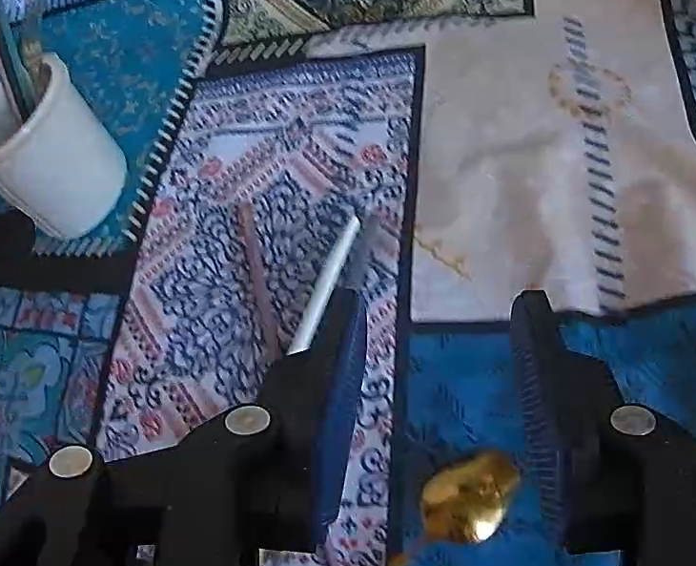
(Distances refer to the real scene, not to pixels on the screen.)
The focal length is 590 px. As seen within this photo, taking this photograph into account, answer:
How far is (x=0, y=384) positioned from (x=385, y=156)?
291mm

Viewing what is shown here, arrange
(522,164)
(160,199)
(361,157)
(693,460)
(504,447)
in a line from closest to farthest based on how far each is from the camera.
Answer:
(693,460) < (504,447) < (522,164) < (361,157) < (160,199)

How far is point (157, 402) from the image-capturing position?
0.303 meters

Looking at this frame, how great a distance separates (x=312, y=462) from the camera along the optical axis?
0.078 meters

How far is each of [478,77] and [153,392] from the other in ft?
0.869

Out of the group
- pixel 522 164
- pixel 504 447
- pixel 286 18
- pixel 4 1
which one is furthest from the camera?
pixel 4 1

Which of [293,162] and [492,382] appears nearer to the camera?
[492,382]

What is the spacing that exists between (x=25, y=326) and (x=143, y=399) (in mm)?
118

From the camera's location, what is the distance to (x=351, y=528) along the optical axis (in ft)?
0.816

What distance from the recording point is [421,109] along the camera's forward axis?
1.110 feet

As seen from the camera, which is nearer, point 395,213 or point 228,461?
point 228,461

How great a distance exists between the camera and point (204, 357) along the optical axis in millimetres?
307

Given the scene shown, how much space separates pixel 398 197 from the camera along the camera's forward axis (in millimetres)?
316

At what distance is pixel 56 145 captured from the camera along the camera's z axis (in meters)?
0.317

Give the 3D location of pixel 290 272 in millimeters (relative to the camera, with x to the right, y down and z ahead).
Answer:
(-31, -5, 313)

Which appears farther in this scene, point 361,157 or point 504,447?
point 361,157

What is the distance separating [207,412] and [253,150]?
0.546ft

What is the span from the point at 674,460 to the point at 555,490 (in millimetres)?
17

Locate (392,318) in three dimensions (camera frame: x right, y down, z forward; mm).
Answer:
(21, 17, 283)

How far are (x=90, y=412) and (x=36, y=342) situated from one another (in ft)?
0.231

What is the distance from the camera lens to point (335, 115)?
0.356 metres

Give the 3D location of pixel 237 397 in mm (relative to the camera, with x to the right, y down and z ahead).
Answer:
(-56, 59, 292)

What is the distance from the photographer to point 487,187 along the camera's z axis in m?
0.301
